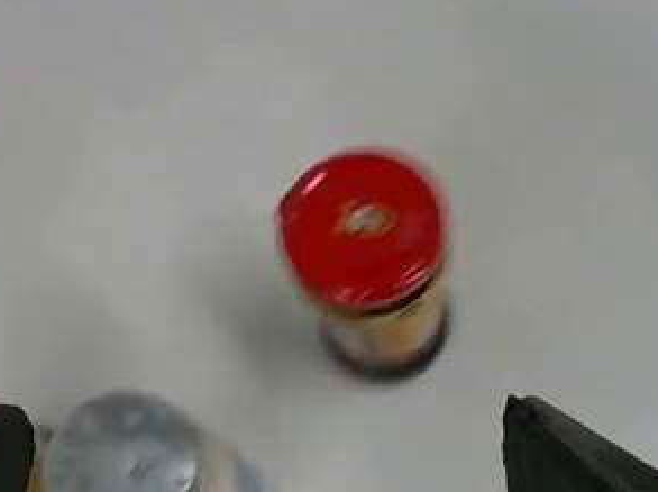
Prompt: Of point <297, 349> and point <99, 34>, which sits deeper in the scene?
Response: When point <297, 349> and point <99, 34> are compared by camera distance, the farther is point <99, 34>.

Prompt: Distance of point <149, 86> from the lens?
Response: From the look of it, point <149, 86> is 22.4 in from the camera.

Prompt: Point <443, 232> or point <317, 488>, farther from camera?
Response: Seen from the camera, of point <443, 232> and point <317, 488> the further one is point <317, 488>.

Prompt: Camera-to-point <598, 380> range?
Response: The z-distance from the camera to point <598, 380> is 17.7 in.

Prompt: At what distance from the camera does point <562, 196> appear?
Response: Relative to the camera, point <562, 196> sits at a depth of 19.5 in.

